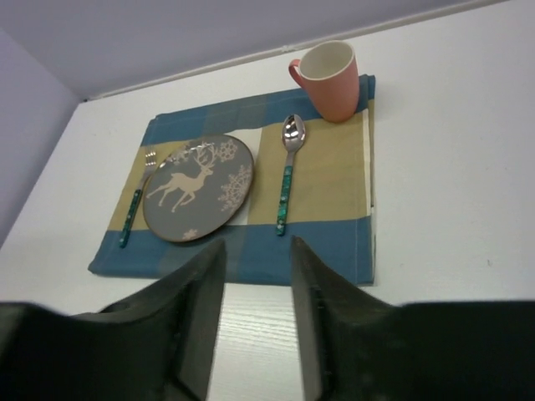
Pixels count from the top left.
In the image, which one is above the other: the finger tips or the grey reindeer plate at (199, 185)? the grey reindeer plate at (199, 185)
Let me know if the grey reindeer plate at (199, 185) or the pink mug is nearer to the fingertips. pink mug
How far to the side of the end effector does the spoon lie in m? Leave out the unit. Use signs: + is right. 0.048
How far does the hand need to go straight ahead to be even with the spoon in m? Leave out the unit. 0.351
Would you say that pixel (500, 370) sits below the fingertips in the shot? yes
